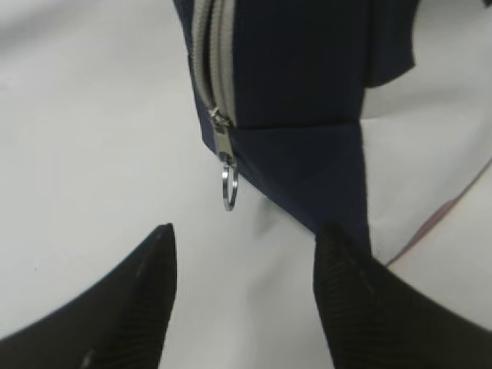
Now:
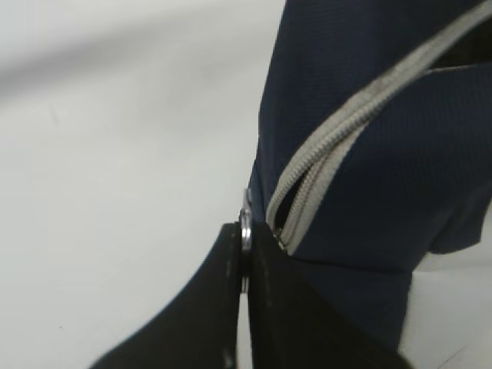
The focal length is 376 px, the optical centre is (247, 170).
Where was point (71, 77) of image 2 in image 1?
[19, 48]
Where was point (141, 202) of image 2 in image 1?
[104, 147]
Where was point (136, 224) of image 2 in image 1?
[100, 167]
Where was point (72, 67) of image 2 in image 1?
[19, 39]
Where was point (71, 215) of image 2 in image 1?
[32, 171]
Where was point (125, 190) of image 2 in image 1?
[86, 139]
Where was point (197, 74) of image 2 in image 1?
[147, 24]
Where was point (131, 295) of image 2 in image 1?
[102, 230]
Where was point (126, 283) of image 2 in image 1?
[96, 220]
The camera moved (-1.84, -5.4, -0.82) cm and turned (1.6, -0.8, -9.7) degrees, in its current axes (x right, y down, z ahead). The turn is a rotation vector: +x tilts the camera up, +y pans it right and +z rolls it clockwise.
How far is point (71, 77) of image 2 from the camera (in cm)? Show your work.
Same point in image 1: (19, 48)
Lens distortion: small
With the camera's turn undone = (19, 48) rotated by (-1.6, 0.8, 9.7) degrees = (51, 25)
Shift in y = 25 - 77 = -52 px
Pixels from centre = 25 - 170 = -145 px
Depth = (focal length * move down - pixels from centre * move ahead) / shift = (376 * (-5.4) - (-145) * (-0.82)) / (-52) = (-2030.4 - 118.9) / (-52) = -2149.3 / (-52) = 41.3 cm
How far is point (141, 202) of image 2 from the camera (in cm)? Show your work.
Same point in image 1: (104, 147)
Lens distortion: small
With the camera's turn undone = (104, 147) rotated by (-1.6, 0.8, 9.7) degrees = (115, 134)
Shift in y = 134 - 202 = -68 px
Pixels from centre = 134 - 170 = -36 px
Depth = (focal length * move down - pixels from centre * move ahead) / shift = (376 * (-5.4) - (-36) * (-0.82)) / (-68) = (-2030.4 - 29.52) / (-68) = -2059.92 / (-68) = 30.3 cm
